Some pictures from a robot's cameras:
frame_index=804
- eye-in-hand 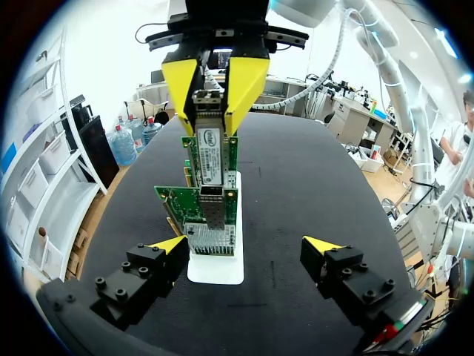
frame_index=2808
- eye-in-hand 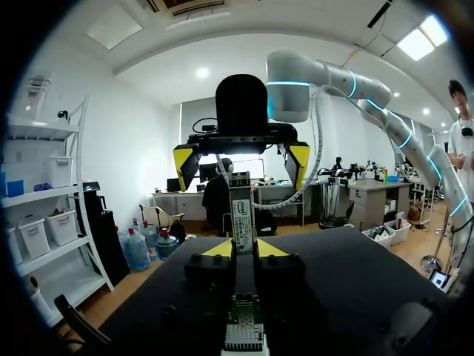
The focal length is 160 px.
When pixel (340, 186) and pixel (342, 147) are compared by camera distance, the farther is pixel (342, 147).
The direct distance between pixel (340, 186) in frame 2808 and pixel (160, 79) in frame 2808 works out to 320.4 centimetres.
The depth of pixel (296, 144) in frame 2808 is 13.5 centimetres.
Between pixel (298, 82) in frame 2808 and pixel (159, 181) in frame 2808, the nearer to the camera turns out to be pixel (298, 82) in frame 2808.
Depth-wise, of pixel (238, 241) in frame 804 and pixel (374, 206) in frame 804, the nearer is pixel (238, 241) in frame 804.
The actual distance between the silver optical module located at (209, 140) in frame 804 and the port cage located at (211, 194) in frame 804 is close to 3.6 centimetres.
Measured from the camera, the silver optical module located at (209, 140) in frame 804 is 8.5 centimetres away.
